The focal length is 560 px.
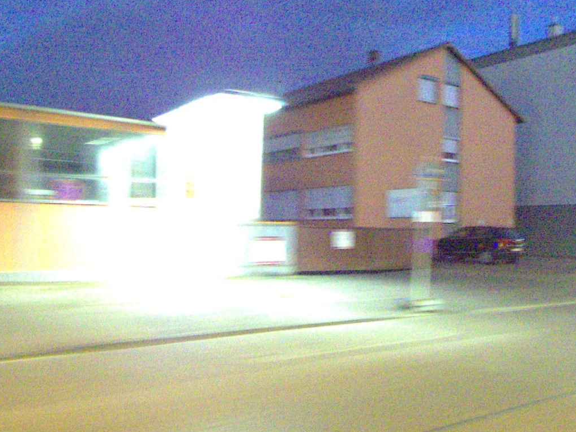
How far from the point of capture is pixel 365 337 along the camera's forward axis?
8.69 m

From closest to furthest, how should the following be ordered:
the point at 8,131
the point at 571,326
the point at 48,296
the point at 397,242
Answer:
the point at 571,326
the point at 48,296
the point at 8,131
the point at 397,242

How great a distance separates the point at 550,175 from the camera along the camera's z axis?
37.6 meters

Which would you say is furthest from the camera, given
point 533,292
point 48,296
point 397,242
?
point 397,242

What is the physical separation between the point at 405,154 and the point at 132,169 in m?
13.5

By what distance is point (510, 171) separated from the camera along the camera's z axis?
3426 centimetres

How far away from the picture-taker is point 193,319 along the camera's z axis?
9.32 metres

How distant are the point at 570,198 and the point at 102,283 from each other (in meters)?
31.3

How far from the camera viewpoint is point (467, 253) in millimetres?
26993

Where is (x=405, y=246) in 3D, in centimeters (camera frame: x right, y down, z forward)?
(445, 114, 2242)

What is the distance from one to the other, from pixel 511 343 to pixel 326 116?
20967 millimetres

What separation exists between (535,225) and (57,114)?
32.9 meters

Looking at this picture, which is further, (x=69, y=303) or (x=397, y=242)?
(x=397, y=242)

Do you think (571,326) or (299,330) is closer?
(299,330)

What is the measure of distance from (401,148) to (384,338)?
2093 cm

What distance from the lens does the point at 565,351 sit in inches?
313

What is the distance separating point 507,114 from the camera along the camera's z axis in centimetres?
3419

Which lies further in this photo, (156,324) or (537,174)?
(537,174)

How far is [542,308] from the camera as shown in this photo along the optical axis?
13228 millimetres

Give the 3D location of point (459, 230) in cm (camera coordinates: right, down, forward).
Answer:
(790, 65, 2762)

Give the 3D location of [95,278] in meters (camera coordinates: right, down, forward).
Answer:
(-5.21, 1.62, 14.49)

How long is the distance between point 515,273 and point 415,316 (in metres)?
11.1

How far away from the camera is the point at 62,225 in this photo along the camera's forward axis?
14014mm
